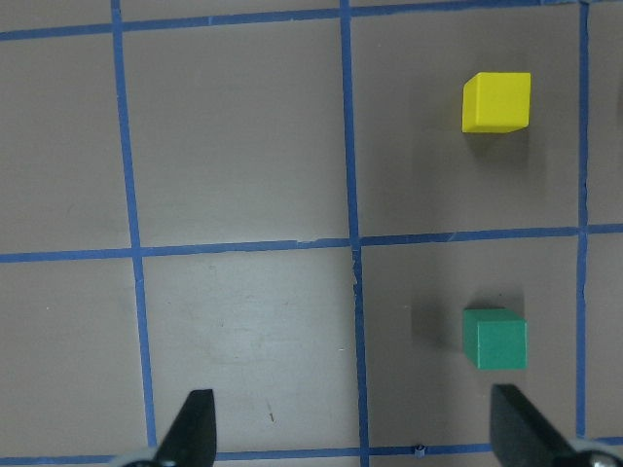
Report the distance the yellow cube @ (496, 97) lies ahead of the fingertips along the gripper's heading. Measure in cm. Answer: 28.3
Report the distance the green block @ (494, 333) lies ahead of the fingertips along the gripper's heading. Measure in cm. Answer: 27.6
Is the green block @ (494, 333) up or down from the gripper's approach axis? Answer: down
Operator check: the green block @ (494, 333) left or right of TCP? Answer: right
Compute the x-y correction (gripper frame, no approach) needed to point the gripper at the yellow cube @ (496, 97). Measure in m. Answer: right by 0.157 and up by 0.156
